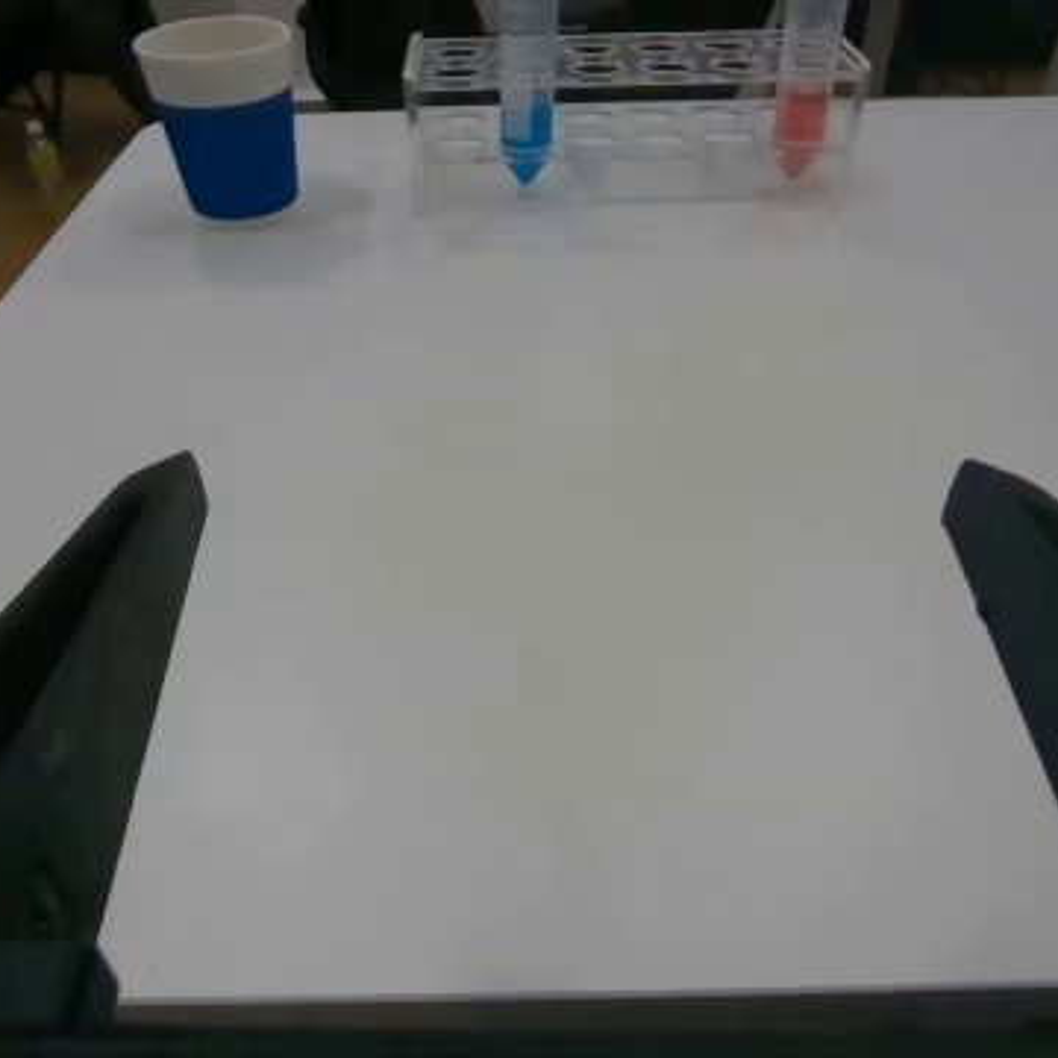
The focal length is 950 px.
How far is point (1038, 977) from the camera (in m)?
0.21
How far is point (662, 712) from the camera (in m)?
0.27
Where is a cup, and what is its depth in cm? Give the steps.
Pixel: (213, 60)
Edge pixels: (166, 125), (291, 111)
Span in pixels = √((291 - 166)² + (125 - 111)²) = 126 px
Actual span ≈ 6.2 cm
Depth = focal length × actual span / span in pixels = 950 × 6.2 / 126 = 46.7 cm
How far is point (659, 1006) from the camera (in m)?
0.21
